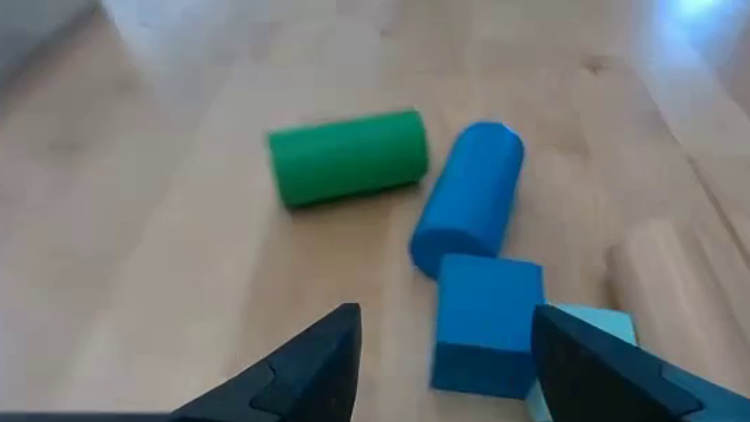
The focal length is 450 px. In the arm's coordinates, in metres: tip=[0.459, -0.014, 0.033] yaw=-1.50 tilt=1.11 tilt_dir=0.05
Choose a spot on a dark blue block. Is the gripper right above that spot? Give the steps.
Dark blue block: at (490, 288)
Where the gripper would land: (443, 355)
Error right in the image ~ 0.013 m
Error up in the image ~ 0.018 m
Image right, in the arm's axes = (cos(yaw), sin(yaw)) = (cos(-1.50), sin(-1.50)) = (0.071, -0.997)
Image up, in the arm's axes = (-sin(yaw), cos(yaw)) = (0.997, 0.071)
Move = error right * image right + error up * image up = 0.013 * (0.071, -0.997) + 0.018 * (0.997, 0.071) = (0.019, -0.012) m
Goal = tip + move = (0.459, -0.014) + (0.019, -0.012) = (0.478, -0.026) m
Distance to move = sqrt(0.019**2 + (-0.012)**2) = 0.022 m
Lined up (within 0.02 m)? 0.022 >= 0.02, so no
